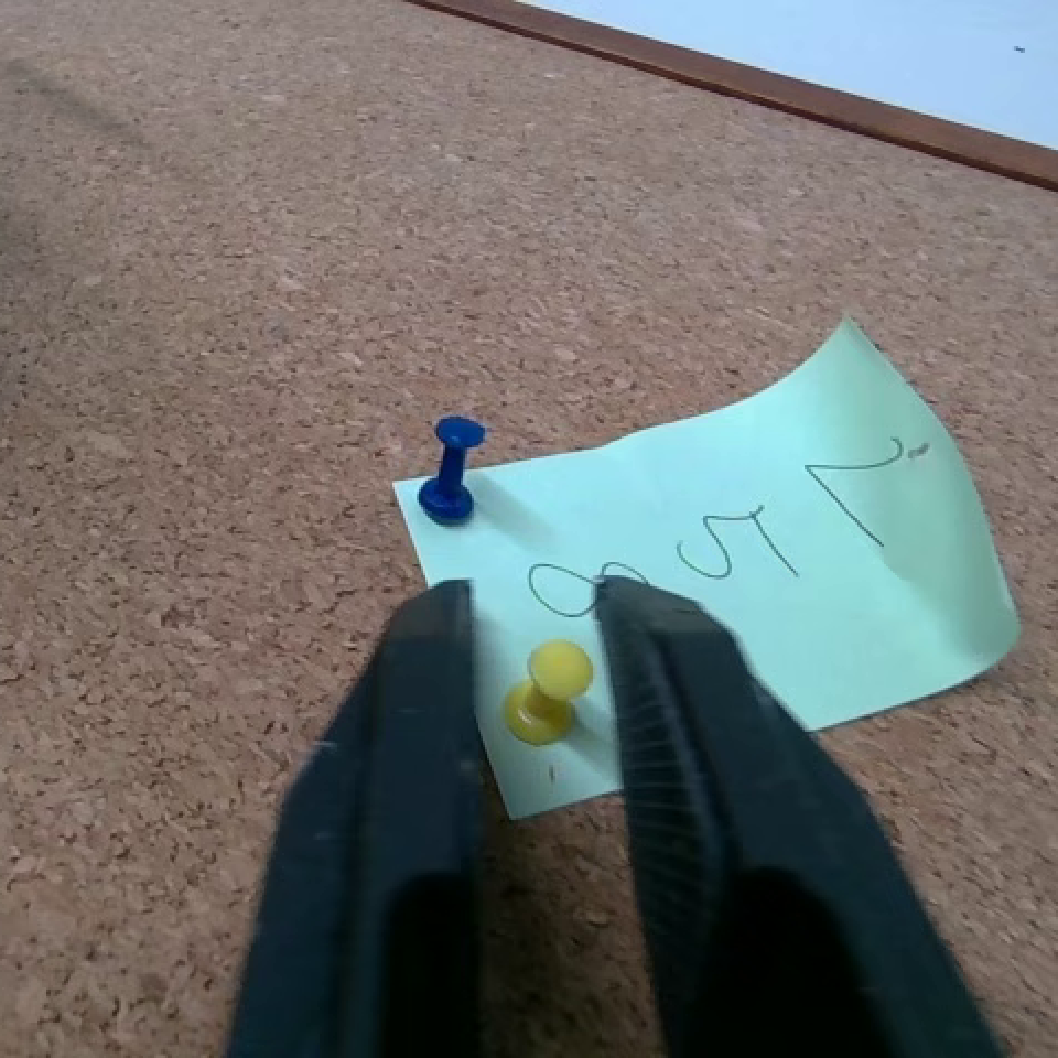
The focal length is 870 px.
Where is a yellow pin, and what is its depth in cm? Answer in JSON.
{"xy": [547, 693], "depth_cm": 8.9}
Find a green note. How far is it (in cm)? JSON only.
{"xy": [728, 583], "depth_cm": 11.3}
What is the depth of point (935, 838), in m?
0.092
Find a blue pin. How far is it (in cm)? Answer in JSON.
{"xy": [450, 470], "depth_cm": 11.4}
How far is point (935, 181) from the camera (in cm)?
19.6
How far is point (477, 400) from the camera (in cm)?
13.8
